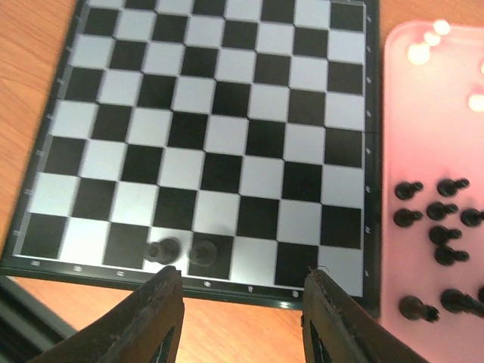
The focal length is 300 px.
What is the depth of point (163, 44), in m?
0.260
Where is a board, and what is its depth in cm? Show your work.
Position in the image: (214, 120)
Opposite edges: (35, 146), (379, 155)
Size in pixels = √((379 − 35)² + (155 − 146)²) = 344 px
Physical size ≈ 27.7 cm
Distance from the camera = focal length × physical size / size in pixels = 300 × 27.7 / 344 = 24.2 cm
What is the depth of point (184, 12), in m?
0.268
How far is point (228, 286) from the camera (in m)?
0.212
